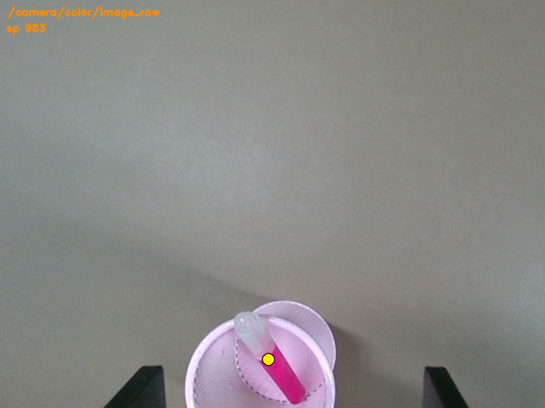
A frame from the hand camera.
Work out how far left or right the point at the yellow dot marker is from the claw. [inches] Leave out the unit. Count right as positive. -0.9
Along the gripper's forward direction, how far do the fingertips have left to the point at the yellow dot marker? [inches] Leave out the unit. 4.1
